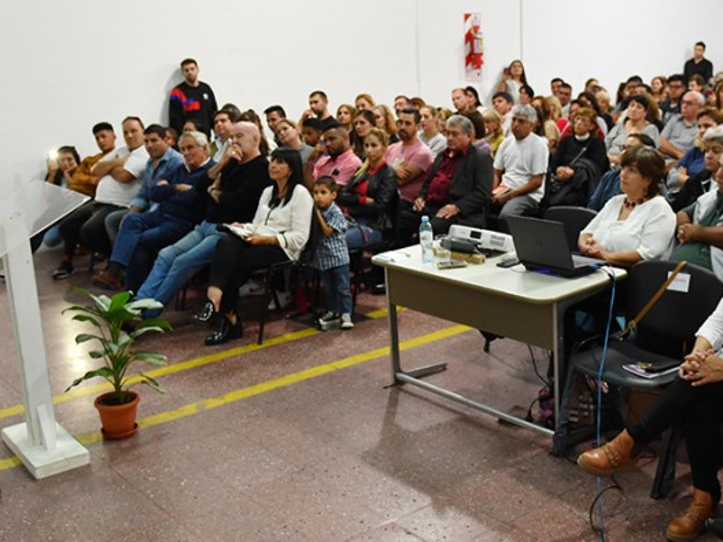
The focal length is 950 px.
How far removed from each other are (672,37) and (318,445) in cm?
1194

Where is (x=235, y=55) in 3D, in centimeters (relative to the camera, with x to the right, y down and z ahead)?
(-128, -220, 984)

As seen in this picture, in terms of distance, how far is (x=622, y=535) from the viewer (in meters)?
3.10

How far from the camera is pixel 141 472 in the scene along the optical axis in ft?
12.8

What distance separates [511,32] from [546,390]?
879 cm

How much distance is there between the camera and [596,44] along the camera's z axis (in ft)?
42.8

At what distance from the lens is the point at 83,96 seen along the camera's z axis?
9013mm

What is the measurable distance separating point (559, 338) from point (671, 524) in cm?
89

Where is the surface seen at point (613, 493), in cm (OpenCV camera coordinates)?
(92, 81, 339)

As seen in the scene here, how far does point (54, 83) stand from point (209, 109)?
1465mm

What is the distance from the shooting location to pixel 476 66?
11.7 meters

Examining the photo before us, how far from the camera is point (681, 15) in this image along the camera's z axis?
554 inches

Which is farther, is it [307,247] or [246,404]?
[307,247]

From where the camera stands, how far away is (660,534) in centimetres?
309

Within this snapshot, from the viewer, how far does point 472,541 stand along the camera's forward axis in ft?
10.3

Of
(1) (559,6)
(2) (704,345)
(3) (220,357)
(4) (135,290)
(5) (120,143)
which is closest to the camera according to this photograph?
(2) (704,345)

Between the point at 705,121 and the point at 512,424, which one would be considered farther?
the point at 705,121

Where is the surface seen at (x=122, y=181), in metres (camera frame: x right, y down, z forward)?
(-1.81, -0.68, 7.44)

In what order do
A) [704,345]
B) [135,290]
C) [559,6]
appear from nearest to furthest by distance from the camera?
[704,345]
[135,290]
[559,6]

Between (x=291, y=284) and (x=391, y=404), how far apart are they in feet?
6.54

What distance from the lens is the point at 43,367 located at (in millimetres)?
3955

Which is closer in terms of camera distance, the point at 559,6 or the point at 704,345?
the point at 704,345

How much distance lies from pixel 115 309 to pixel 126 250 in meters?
2.74
